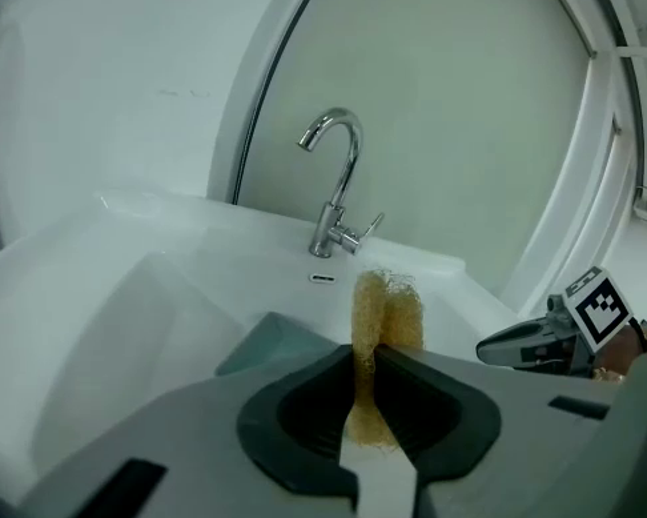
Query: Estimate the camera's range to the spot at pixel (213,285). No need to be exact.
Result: 336 mm, roughly.
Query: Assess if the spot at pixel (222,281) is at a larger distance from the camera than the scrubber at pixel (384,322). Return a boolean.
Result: true
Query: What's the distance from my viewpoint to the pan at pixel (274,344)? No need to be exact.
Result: Approximately 351 mm.
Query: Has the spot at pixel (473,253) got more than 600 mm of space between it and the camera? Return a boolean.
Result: true
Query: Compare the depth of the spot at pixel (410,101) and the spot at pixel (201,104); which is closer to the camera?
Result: The spot at pixel (201,104) is the nearer one.
